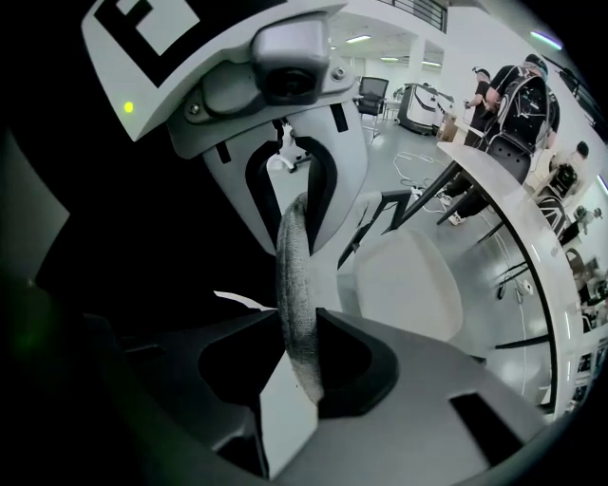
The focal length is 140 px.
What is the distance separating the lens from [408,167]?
58.08 inches

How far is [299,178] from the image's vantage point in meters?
1.47

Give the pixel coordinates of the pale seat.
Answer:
[409, 286]

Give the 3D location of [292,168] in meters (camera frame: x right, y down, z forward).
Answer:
(-0.127, -0.833, 1.540)

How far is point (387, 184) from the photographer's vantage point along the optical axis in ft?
4.38

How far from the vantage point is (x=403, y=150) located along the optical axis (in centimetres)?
174.3

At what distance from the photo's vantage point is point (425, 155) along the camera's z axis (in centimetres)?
167.6

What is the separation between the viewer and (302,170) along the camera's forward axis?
1545 millimetres

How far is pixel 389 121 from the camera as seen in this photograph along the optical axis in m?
2.66

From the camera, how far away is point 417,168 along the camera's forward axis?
4.788 feet

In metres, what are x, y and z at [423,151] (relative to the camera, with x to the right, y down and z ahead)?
(2.007, -1.503, 1.749)
